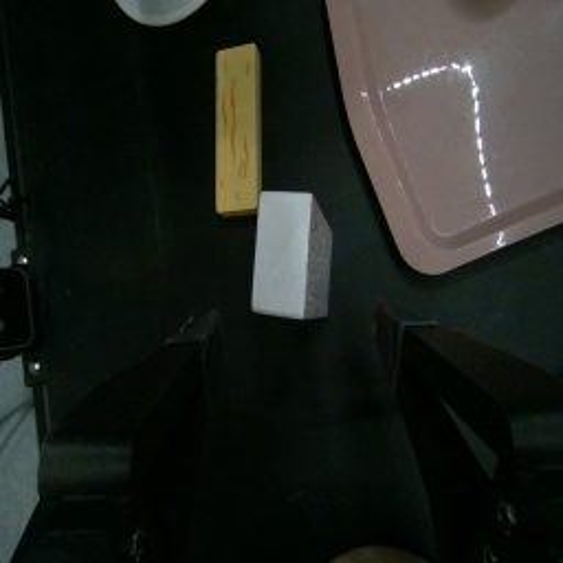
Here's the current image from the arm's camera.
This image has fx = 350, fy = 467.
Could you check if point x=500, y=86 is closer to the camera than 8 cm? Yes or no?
no
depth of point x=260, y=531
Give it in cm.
approx. 20.6 cm
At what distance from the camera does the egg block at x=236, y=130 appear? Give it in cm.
approx. 21.1 cm
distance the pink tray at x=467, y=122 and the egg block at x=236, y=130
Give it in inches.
approx. 5.2 in
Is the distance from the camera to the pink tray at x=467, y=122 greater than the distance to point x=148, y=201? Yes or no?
no
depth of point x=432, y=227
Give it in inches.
approx. 7.5 in
